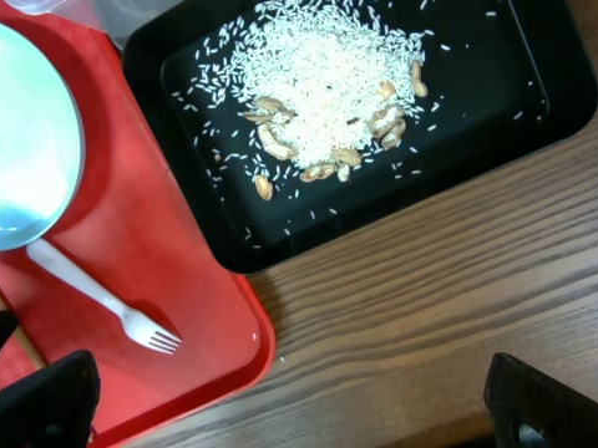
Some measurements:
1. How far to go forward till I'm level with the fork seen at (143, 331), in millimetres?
204
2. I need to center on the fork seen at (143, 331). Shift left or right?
left
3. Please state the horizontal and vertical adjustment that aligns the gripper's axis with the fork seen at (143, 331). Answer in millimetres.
left: 128, down: 158
